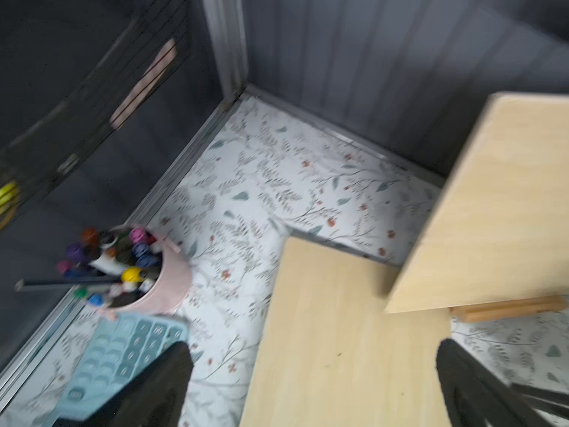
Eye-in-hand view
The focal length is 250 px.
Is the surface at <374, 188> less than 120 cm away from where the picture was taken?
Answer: Yep
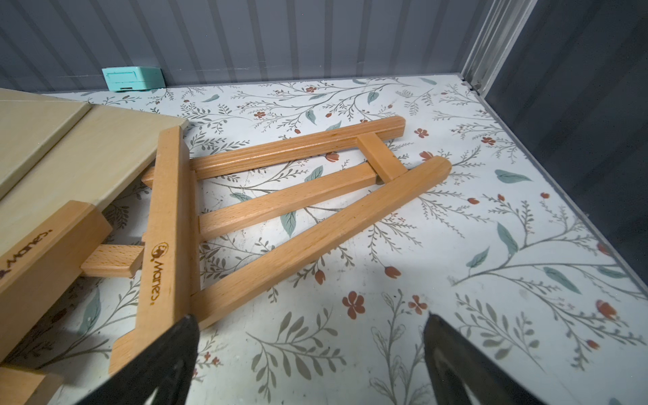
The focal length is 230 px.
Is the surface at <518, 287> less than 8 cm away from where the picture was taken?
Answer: Nope
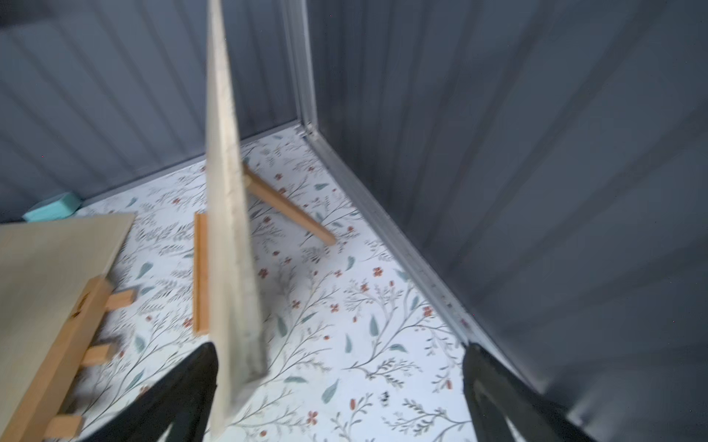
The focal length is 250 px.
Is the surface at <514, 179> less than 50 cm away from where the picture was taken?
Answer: Yep
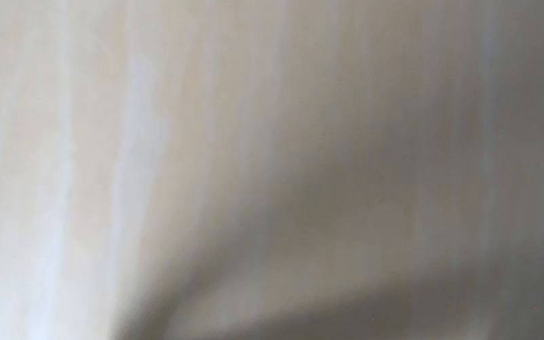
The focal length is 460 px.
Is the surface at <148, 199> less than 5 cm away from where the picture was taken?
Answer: Nope
